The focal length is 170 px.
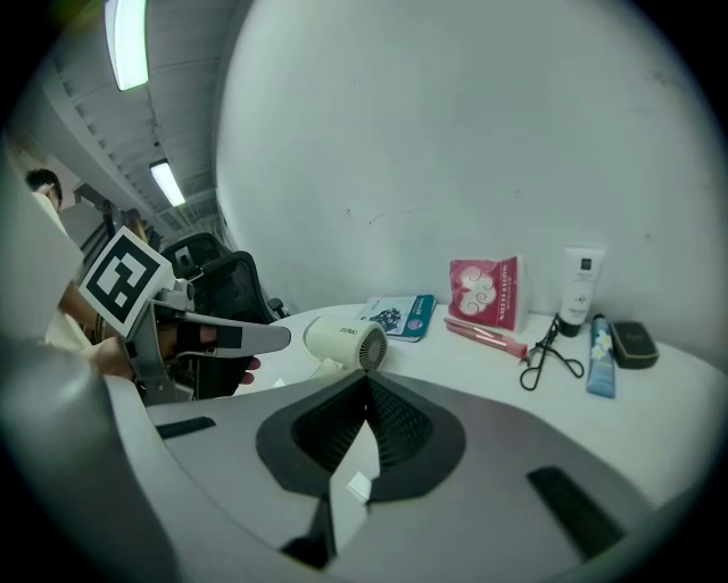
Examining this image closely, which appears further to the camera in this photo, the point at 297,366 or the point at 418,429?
the point at 297,366

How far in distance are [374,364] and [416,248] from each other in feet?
0.677

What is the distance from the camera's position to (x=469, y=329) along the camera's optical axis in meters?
0.220

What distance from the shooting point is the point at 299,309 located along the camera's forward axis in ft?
3.370

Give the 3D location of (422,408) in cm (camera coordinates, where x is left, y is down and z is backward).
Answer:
(-2.5, 5.2, -6.3)

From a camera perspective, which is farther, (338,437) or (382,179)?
(382,179)

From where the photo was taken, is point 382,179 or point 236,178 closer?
point 382,179

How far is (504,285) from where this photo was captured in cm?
19.5

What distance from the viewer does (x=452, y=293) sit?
0.255 m

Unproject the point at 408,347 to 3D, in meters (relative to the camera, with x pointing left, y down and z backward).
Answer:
(-0.065, 0.089, -0.243)

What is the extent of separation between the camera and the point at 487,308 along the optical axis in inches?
8.30

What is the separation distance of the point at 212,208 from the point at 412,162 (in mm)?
4051

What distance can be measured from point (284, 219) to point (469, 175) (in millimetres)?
637

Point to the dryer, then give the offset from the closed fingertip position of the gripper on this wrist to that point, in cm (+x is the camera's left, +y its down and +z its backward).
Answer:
[340,341], offset (2.3, 1.2, -9.7)

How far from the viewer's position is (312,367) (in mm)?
273

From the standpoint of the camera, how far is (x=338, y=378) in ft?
0.308

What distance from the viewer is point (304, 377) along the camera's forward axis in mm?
257

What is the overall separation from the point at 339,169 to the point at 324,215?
0.447 feet
